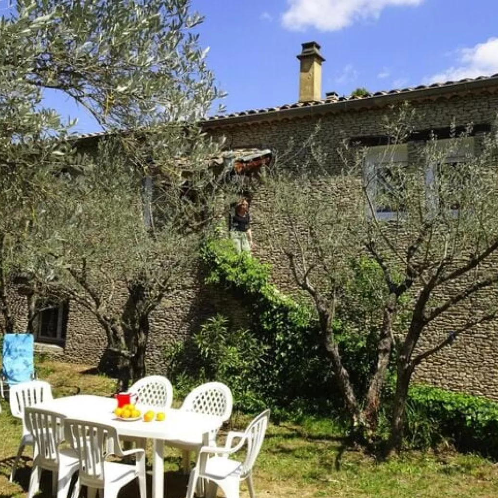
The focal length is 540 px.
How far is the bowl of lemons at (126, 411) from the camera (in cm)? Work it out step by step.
Edge pixels: (114, 412), (141, 412)
True size ≈ 28.5 cm
Size in pixels = 141 − 114 = 27 px
Distance = focal length × true size ÷ size in pixels = 540 × 28.5 ÷ 27 = 570.0 cm
